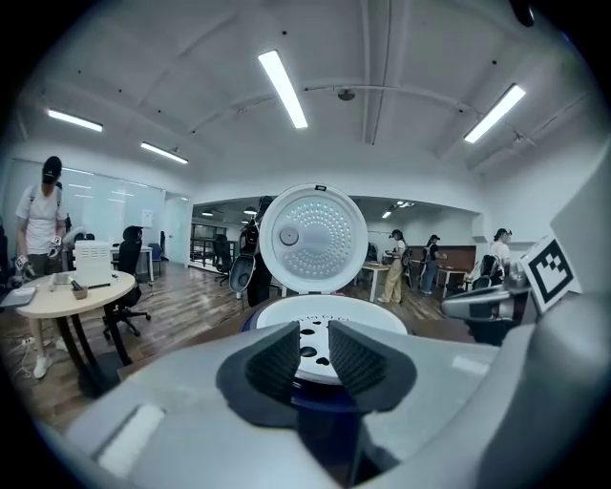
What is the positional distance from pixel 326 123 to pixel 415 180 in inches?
85.01

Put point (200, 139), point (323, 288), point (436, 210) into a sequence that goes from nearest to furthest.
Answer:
1. point (323, 288)
2. point (200, 139)
3. point (436, 210)

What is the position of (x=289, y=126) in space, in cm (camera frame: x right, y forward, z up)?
(-45.3, 252.0, 263.6)

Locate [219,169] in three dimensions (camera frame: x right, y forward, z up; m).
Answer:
(-2.706, 3.510, 2.358)

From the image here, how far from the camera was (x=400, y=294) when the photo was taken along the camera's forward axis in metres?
2.707

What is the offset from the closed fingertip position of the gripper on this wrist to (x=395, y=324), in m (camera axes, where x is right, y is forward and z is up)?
(0.133, 0.094, -0.071)

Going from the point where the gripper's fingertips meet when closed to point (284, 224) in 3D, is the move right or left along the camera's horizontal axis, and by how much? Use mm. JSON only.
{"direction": "left", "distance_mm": 71}

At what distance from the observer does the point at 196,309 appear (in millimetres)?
1712

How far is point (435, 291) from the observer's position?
325.0 cm

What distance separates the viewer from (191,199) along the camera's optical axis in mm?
3732

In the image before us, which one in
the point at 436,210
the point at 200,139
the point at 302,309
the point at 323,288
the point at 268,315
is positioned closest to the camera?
the point at 268,315

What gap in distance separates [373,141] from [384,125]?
17.14 inches

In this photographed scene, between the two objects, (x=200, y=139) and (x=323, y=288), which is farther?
(x=200, y=139)

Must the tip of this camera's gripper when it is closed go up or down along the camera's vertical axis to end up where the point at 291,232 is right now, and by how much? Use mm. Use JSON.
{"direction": "up", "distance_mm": 92}

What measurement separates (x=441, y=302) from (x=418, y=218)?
322.6 cm

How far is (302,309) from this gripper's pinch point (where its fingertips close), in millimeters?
186

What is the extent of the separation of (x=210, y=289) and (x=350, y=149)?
4.175 meters

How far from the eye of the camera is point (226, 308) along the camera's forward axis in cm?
192.8

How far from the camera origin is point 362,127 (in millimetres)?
2268

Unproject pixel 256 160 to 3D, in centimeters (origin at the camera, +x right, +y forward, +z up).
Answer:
(-139.2, 321.1, 226.0)

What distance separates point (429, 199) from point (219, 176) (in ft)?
17.459

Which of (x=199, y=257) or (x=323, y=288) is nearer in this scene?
(x=323, y=288)

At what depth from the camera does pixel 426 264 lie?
127.61 inches

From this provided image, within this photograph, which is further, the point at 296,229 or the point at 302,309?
the point at 296,229

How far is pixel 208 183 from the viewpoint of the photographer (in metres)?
3.637

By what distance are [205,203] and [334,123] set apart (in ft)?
13.603

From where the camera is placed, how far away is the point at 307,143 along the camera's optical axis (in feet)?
9.426
